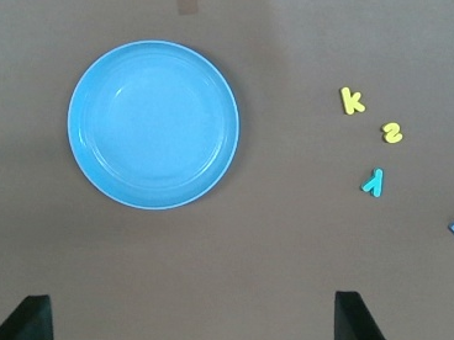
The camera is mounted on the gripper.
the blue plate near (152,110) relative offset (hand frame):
left: 3.1 inches; up: 1.6 inches; forward: 16.1 inches
